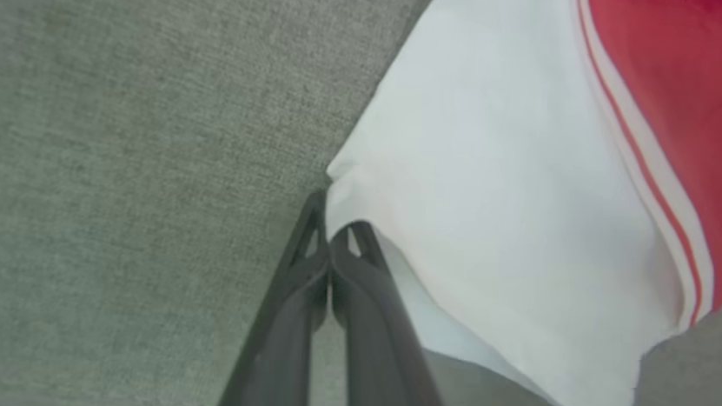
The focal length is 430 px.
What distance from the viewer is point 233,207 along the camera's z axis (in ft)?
0.34

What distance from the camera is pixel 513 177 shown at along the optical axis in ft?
0.43

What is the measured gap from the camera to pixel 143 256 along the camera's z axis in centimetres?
9.8

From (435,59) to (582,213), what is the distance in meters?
0.07

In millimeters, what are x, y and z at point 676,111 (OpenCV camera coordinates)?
(105, -30, 143)

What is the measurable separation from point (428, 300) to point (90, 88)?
10.6 centimetres

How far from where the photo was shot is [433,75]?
0.384 feet

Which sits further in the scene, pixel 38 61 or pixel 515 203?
pixel 515 203

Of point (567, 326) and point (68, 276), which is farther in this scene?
point (567, 326)

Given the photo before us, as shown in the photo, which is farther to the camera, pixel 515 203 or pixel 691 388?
pixel 691 388

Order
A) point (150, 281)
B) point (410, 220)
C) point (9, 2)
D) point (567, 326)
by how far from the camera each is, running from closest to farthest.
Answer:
point (9, 2) < point (150, 281) < point (410, 220) < point (567, 326)

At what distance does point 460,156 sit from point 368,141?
2.9cm

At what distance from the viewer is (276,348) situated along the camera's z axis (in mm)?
66

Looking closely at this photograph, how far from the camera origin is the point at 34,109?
0.08 meters

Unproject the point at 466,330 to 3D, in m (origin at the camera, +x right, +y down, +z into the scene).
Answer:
(0.034, 0.041, 0.138)

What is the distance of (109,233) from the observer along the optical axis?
0.09 m

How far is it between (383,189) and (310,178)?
22mm

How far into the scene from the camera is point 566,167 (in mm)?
136

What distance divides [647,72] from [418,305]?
0.344ft

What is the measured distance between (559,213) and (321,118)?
0.280ft

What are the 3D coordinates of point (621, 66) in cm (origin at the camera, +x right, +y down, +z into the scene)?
(8.2, -4.3, 13.4)

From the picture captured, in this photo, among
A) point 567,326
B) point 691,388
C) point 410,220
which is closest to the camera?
point 410,220

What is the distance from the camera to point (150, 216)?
0.314 feet
